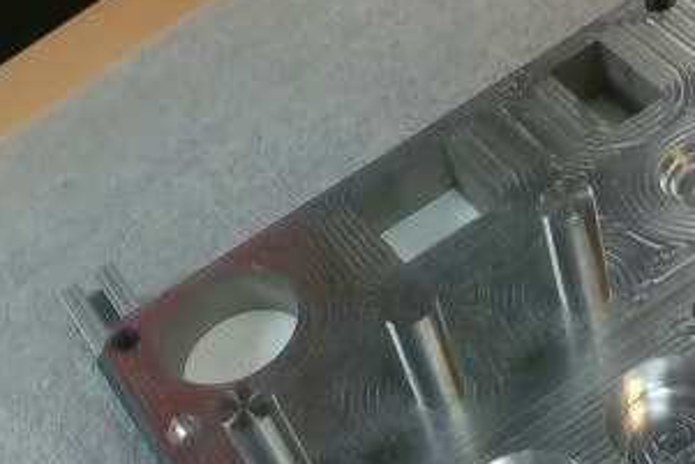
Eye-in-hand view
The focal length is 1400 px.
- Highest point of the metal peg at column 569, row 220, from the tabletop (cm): 10.6
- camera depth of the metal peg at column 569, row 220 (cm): 40.0
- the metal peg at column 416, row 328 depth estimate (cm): 39.3
